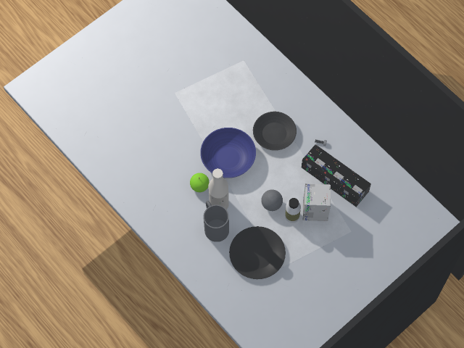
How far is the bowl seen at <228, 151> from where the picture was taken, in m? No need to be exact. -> 3.4 meters.
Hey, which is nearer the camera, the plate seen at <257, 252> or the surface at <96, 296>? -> The plate seen at <257, 252>.
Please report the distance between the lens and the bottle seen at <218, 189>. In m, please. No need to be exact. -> 3.2 meters.
